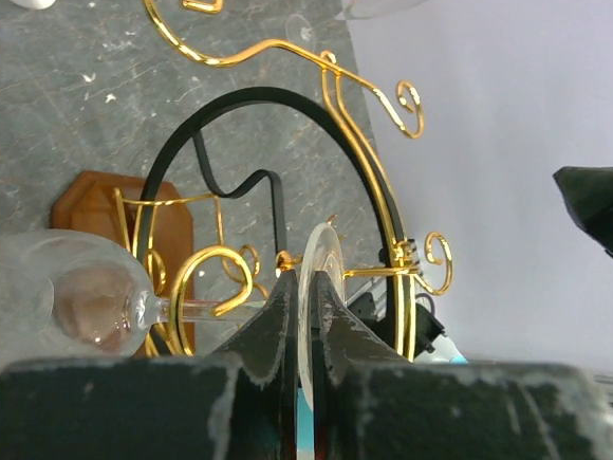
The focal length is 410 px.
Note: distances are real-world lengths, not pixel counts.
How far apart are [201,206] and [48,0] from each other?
0.760 feet

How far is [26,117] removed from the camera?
342mm

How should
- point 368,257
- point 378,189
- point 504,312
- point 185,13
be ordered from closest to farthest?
1. point 378,189
2. point 185,13
3. point 368,257
4. point 504,312

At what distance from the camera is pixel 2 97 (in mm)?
330

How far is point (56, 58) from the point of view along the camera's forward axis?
363 mm

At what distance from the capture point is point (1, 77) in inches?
12.99

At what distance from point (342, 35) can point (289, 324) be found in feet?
2.452

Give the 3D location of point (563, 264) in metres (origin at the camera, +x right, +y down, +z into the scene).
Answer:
(0.455, 0.062, 0.718)

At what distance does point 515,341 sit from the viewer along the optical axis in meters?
0.818

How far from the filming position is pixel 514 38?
25.51 inches

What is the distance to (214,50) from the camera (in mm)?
501

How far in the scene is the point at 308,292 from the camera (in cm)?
11.9

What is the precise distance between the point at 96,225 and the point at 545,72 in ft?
2.215

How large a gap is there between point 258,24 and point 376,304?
48.9 cm

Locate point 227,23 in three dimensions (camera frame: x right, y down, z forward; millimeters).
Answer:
(-101, -265, 522)

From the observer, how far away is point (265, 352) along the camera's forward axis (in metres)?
0.079

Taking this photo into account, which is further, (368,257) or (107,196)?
(368,257)

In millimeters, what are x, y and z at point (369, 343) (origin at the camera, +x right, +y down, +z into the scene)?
(13, 23, 83)

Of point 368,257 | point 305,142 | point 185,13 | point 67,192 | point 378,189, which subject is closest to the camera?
point 378,189

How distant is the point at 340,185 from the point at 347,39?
0.281m

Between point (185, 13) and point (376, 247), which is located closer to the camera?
point (185, 13)

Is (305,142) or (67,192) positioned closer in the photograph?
(67,192)

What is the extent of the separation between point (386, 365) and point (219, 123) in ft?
1.640
